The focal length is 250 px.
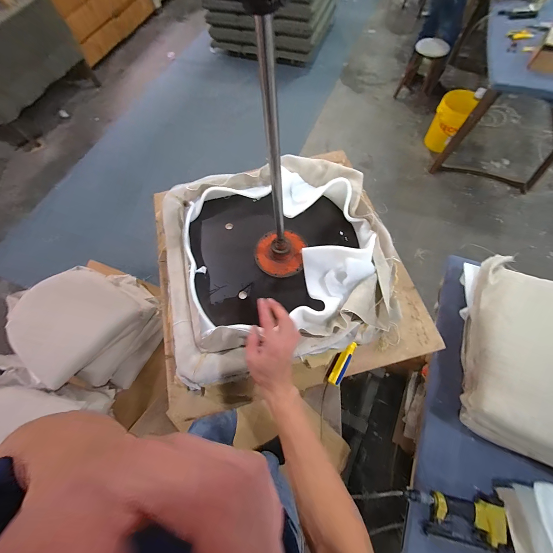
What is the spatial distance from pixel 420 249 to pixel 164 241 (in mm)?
1873

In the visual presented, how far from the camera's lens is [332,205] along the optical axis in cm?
73.6

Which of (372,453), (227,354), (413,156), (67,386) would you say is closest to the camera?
(227,354)

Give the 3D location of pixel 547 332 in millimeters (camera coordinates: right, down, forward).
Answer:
(836, 173, 777)

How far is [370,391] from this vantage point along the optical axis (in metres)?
1.422

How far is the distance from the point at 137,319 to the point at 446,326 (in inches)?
53.32

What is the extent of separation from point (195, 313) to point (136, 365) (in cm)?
115.1

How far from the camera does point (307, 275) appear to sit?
2.082 feet

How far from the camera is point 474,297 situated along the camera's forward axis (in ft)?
2.720

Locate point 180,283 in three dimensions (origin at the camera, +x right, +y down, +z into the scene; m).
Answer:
(-0.244, 0.018, 0.637)

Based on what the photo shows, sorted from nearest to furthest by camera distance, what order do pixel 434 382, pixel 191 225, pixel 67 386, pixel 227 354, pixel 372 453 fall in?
1. pixel 227 354
2. pixel 191 225
3. pixel 434 382
4. pixel 67 386
5. pixel 372 453

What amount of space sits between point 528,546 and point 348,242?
871mm

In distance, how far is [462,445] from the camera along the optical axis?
0.764 m

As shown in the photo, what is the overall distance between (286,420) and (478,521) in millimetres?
731

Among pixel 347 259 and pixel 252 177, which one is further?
pixel 252 177

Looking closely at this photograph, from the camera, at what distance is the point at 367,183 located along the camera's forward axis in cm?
229.2

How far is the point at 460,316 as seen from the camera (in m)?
0.901

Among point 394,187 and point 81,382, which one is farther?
point 394,187

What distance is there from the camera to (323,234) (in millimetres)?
745

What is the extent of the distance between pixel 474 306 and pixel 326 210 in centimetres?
58.0

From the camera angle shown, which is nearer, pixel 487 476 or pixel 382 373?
pixel 487 476

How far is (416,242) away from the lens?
1.956 metres

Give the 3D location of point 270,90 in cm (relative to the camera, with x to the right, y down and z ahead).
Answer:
(-0.7, -22.6, 30.5)
